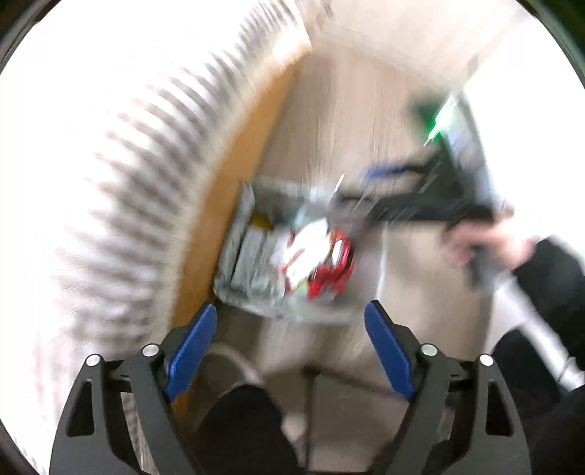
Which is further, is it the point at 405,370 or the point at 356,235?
the point at 356,235

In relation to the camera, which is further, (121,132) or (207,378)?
(207,378)

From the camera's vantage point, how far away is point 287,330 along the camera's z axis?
500mm

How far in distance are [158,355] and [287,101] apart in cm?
73.9

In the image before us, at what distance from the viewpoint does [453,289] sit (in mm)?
581

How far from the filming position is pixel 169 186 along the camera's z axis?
10.5cm

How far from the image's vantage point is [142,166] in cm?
8.5

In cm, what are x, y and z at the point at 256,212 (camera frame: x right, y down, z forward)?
(-6.7, -6.6, 45.1)

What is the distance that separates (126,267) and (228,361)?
41.1 cm

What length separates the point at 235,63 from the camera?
11.2 centimetres

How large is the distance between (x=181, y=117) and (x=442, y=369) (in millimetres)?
158

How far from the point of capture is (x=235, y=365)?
1.398 ft

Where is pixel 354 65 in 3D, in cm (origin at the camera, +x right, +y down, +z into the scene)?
(27.9, -77.7, 71.7)

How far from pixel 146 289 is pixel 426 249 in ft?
2.263

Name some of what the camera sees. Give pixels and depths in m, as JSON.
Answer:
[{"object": "lined trash bin", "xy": [238, 234], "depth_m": 0.354}]

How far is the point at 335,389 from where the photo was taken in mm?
488

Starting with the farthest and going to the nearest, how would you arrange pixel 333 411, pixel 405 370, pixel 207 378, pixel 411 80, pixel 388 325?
1. pixel 411 80
2. pixel 333 411
3. pixel 207 378
4. pixel 388 325
5. pixel 405 370

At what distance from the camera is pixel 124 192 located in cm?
7.9
